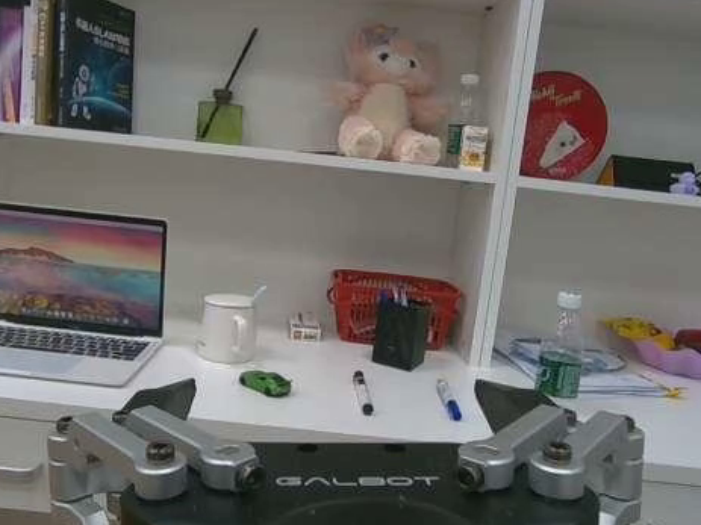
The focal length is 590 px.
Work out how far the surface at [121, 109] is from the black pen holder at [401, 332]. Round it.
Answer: 71 centimetres
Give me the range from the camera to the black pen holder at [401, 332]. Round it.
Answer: 100 centimetres
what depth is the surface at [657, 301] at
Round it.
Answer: 134 centimetres
